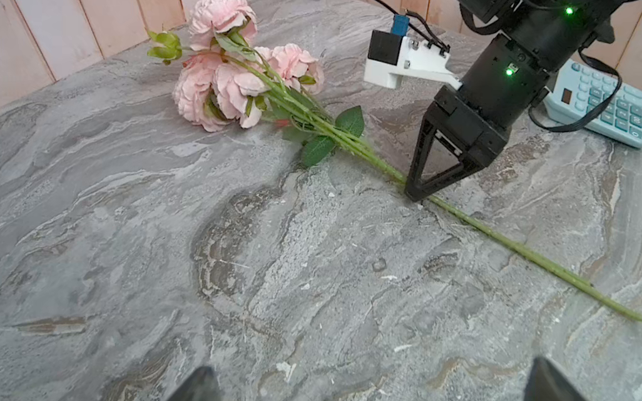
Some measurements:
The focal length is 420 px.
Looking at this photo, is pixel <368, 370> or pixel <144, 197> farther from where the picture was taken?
pixel <144, 197>
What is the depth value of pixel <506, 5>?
about 28.5 cm
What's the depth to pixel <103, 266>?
about 37.2 cm
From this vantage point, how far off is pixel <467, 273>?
about 35.1 cm
